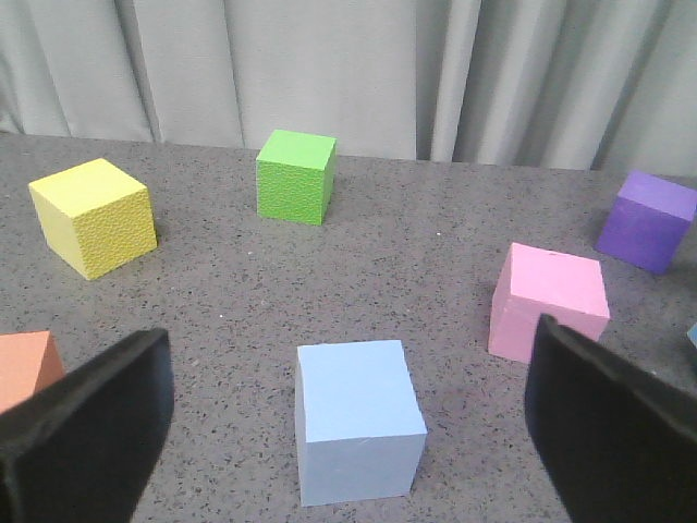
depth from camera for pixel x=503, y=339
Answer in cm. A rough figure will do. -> 37 cm
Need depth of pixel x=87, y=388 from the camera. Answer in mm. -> 74 mm
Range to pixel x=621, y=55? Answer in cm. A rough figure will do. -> 55 cm
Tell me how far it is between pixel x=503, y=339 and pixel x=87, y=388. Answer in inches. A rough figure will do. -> 13 in
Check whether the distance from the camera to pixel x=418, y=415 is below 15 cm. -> no
